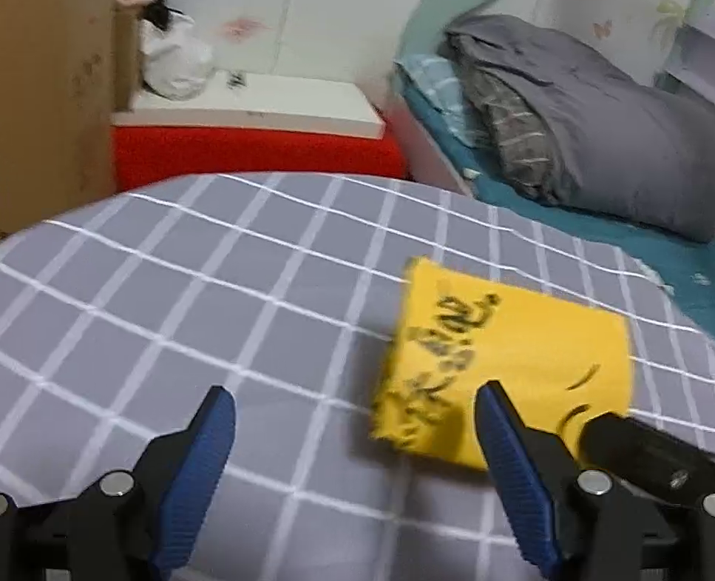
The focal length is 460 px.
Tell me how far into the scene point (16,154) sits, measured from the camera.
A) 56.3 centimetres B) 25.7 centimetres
A
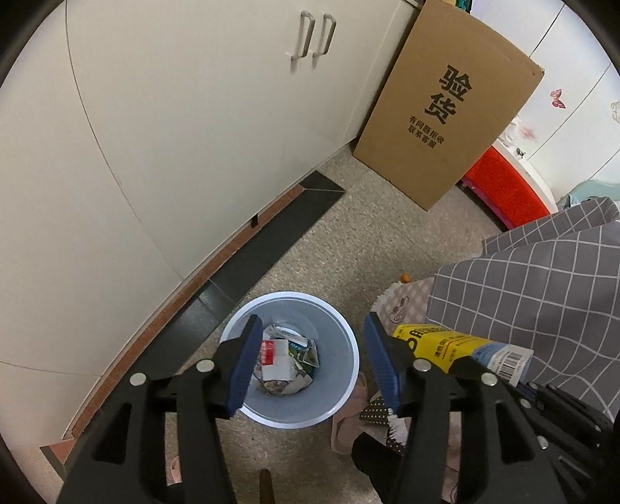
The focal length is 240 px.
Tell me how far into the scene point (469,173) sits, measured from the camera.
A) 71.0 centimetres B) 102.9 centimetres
B
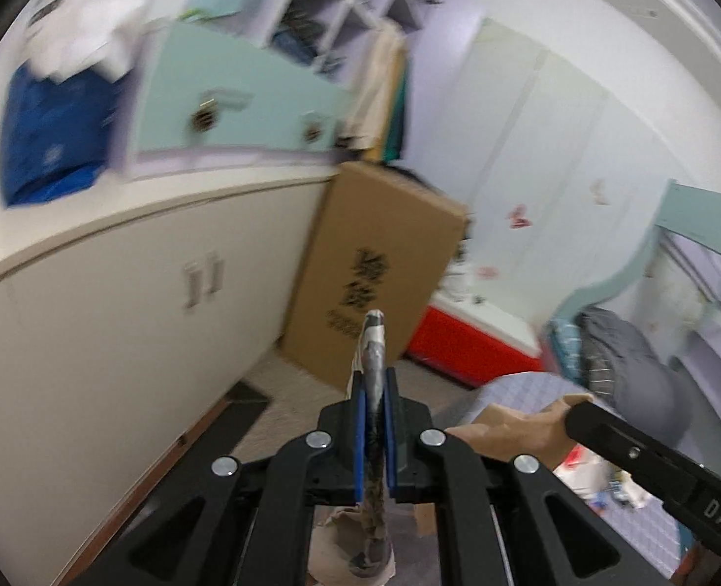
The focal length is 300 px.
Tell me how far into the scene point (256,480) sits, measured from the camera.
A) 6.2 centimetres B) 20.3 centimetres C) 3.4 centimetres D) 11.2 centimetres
A
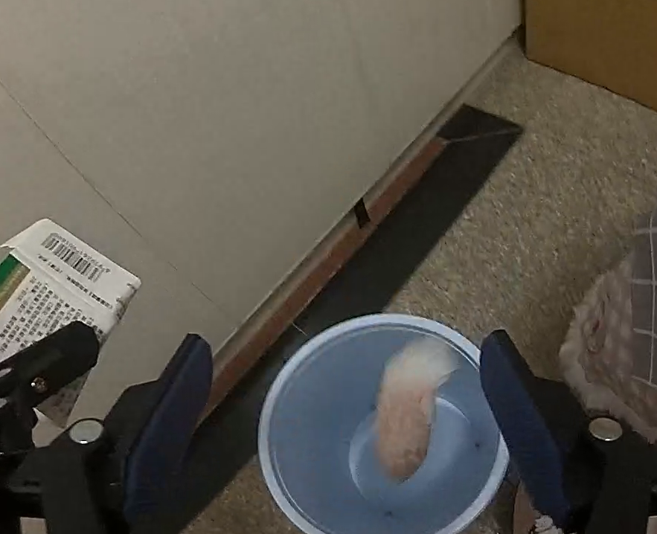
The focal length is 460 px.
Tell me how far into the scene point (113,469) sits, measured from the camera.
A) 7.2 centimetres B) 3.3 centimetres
A
